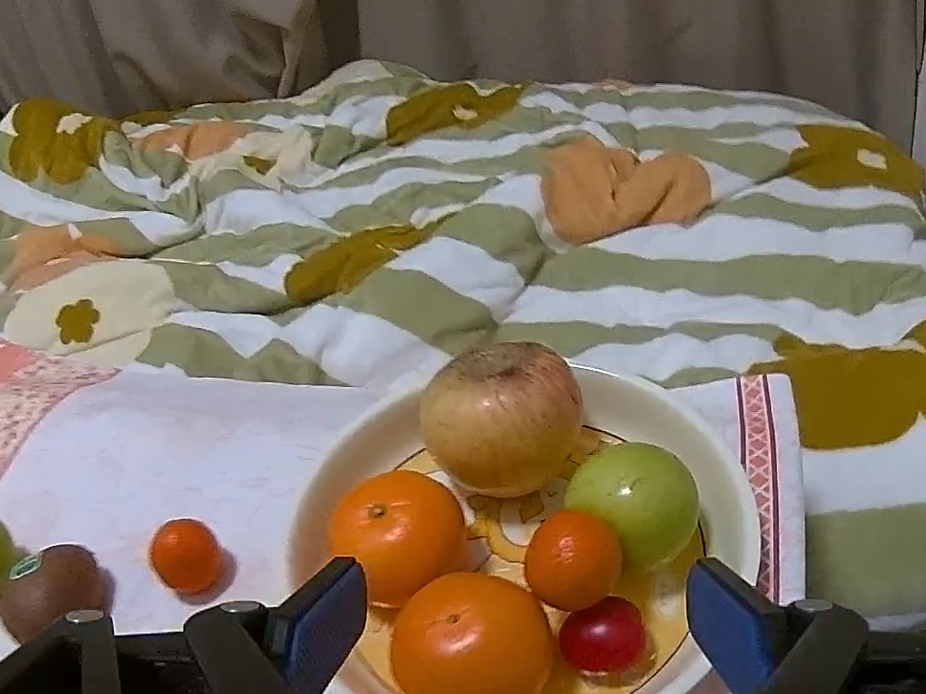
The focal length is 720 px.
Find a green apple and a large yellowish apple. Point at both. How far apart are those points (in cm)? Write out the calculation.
Green apple: pixel (633, 505), depth ≈ 27.4 cm
Large yellowish apple: pixel (502, 419), depth ≈ 29.9 cm
Difference in the image plane ≈ 6.1 cm
Depth difference = 29.9 − 27.4 = 2.5 cm
Total distance = √(difference in the image plane² + depth difference²) = √(6.1² + 2.5²) = 6.6 cm
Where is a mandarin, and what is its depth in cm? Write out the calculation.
Location: (574, 560)
Edge pixels: (550, 605), (597, 517)
Apparent size = √((597 − 550)² + (605 − 517)²) = 100 px
Real size ≈ 3.6 cm
Depth = focal length × real size / apparent size = 720 × 3.6 / 100 = 25.9 cm
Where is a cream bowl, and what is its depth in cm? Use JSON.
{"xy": [732, 484], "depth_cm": 29.6}
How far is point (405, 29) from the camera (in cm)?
131.1
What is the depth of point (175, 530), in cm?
30.9
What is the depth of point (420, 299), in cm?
71.7
